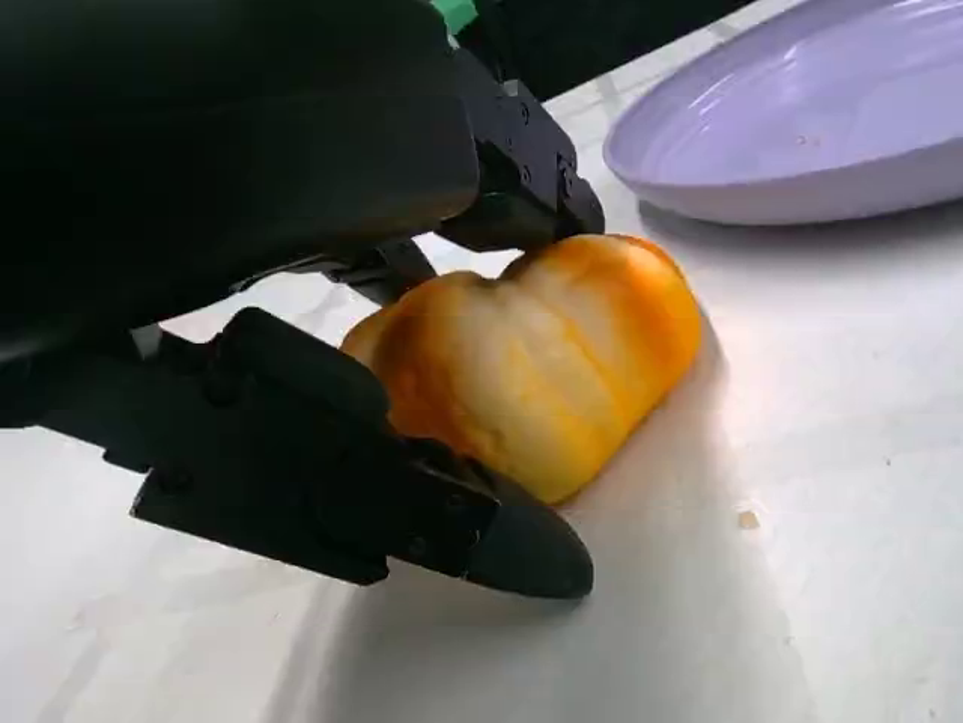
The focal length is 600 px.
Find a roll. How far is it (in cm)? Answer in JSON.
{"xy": [527, 369], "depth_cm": 12.1}
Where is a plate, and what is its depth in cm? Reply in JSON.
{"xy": [798, 122], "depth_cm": 23.4}
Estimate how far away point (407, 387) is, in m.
0.12
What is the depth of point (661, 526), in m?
0.12
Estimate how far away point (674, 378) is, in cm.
14.0
